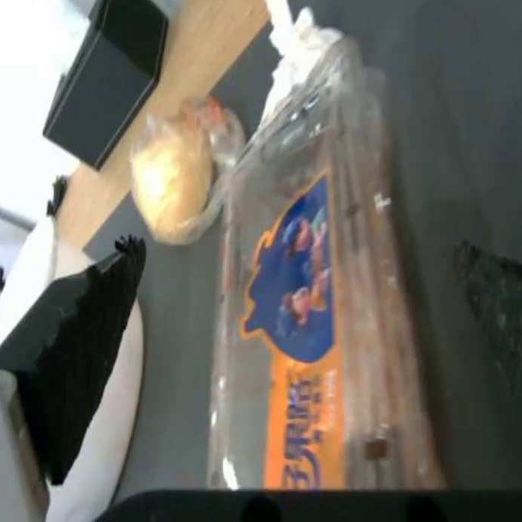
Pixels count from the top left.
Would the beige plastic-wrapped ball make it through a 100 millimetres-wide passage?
yes
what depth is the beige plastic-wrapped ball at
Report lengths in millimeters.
273 millimetres
